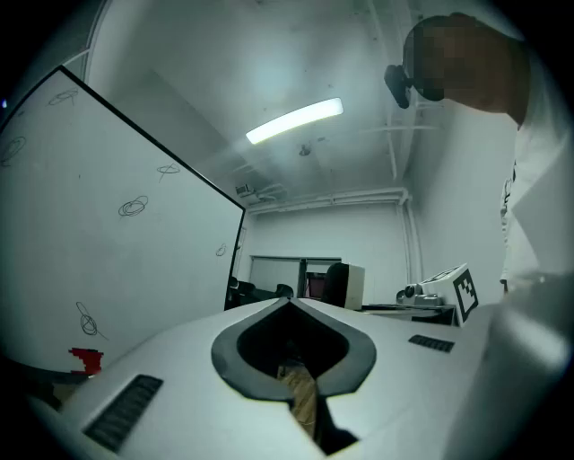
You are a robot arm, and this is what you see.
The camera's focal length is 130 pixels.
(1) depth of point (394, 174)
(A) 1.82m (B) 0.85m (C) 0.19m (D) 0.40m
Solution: A
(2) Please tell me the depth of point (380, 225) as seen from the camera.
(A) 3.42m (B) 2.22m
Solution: B
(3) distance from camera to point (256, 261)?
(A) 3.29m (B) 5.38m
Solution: A
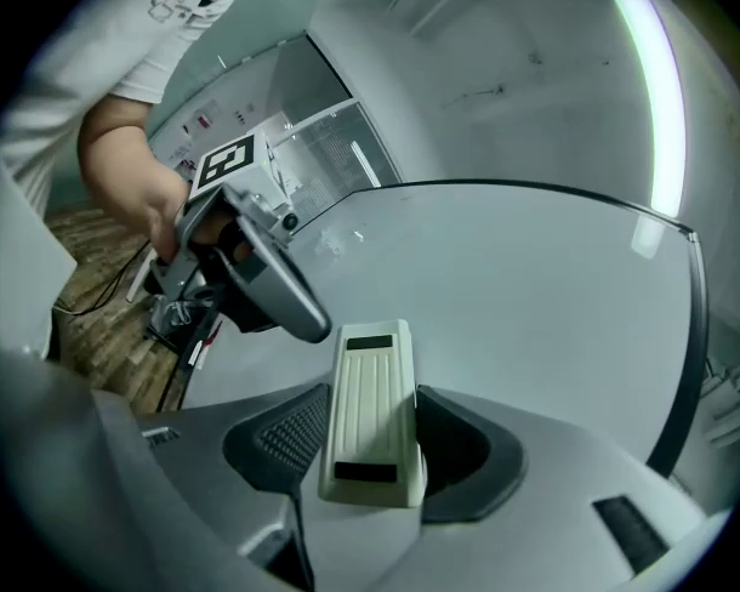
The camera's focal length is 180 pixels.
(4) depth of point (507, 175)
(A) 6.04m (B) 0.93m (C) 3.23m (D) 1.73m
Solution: D
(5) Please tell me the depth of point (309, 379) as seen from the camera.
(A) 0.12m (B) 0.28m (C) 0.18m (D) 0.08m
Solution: C
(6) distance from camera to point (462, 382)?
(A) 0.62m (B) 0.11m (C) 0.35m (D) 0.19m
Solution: B
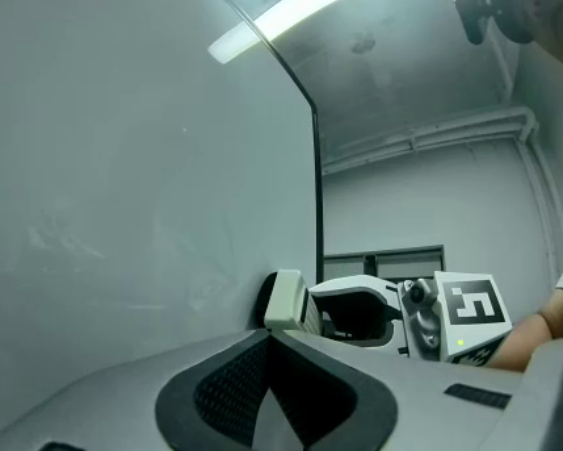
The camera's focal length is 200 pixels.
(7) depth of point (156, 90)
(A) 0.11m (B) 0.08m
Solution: A
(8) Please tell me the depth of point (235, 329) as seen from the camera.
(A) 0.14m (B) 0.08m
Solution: A
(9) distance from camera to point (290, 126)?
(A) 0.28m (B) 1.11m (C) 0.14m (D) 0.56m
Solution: A
